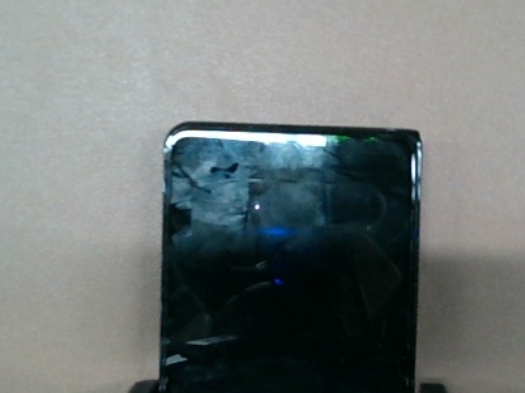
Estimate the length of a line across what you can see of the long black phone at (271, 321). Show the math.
True span ≈ 6.5 cm
Opposite edges: (161, 319), (415, 325)
Span in the image = √((415 - 161)² + (325 - 319)²) = 254 px
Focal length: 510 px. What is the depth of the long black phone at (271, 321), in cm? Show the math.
Distance from the camera = focal length · true span / span in the image = 510 · 6.5 / 254 = 13.1 cm
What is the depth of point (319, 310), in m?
0.128
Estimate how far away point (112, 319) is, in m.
0.148
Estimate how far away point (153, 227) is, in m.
0.147
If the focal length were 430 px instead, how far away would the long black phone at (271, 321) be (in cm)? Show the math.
Distance from the camera = focal length · true span / span in the image = 430 · 6.5 / 254 = 11.0 cm
